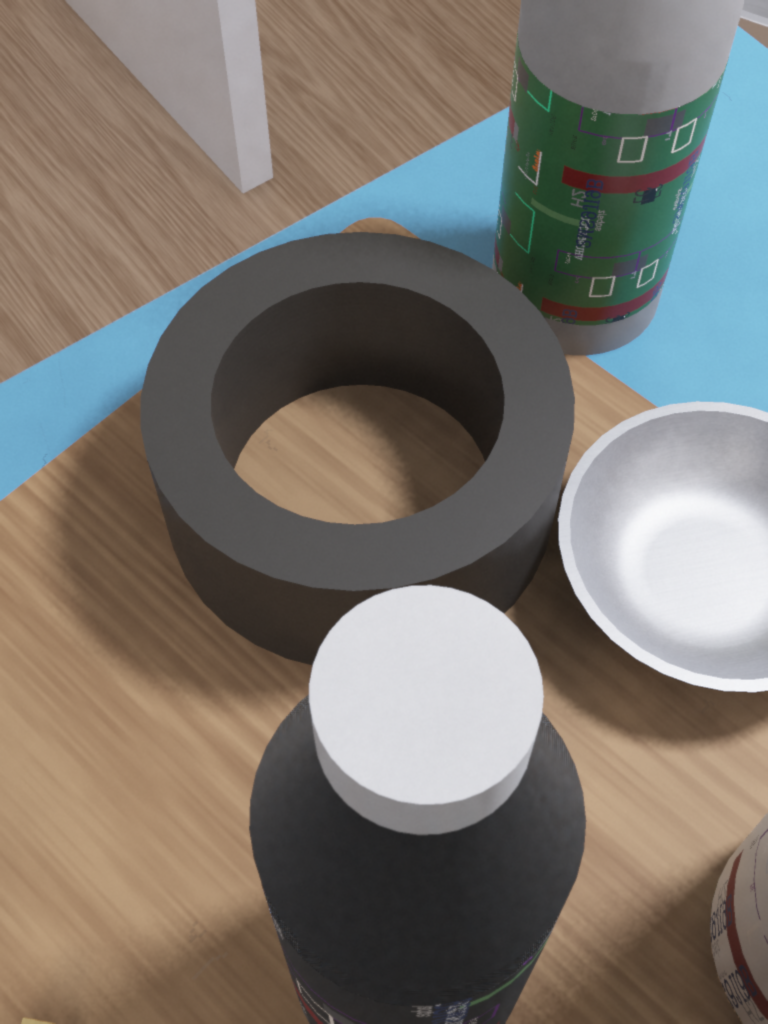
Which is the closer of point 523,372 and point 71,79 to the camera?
point 523,372

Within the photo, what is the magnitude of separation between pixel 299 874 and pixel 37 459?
0.725 feet

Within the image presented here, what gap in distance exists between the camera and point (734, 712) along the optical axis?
34.5 centimetres

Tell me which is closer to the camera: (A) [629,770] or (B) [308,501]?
(A) [629,770]

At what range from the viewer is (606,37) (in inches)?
11.94

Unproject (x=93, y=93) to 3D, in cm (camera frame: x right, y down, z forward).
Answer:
(-39.8, -57.3, 178.8)

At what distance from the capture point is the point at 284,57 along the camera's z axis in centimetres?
182.3

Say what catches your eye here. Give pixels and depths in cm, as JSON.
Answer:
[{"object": "bottle", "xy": [417, 816], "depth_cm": 16.5}]

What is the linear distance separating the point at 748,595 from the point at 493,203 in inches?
6.33

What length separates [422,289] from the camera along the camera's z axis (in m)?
0.355

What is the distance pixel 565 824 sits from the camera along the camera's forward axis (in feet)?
0.659

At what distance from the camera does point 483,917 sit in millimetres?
191

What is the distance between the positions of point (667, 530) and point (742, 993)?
127 mm

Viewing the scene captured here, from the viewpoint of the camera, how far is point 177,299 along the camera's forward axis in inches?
16.34

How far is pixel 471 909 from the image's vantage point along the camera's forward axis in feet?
0.620

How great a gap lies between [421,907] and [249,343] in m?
0.203

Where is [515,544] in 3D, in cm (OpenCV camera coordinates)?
(3.3, 0.8, 32.4)

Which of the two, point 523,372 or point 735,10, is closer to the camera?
point 735,10
